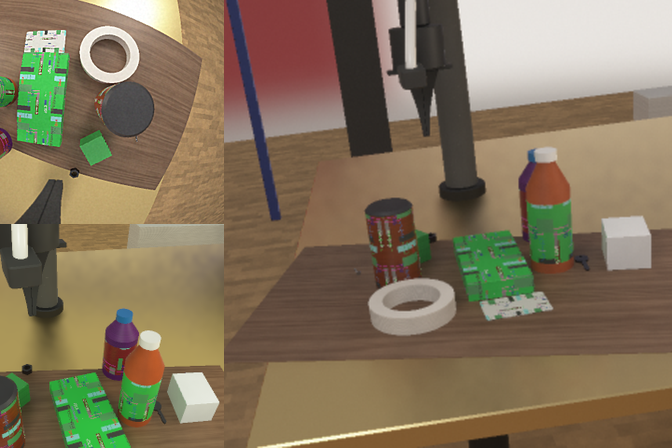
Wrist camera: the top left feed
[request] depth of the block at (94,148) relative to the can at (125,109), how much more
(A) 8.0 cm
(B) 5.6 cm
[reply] A
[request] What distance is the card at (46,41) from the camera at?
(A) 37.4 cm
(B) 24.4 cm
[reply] B
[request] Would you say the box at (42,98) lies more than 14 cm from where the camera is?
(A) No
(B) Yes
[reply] B
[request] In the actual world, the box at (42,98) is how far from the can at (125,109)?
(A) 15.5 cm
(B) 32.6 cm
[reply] A
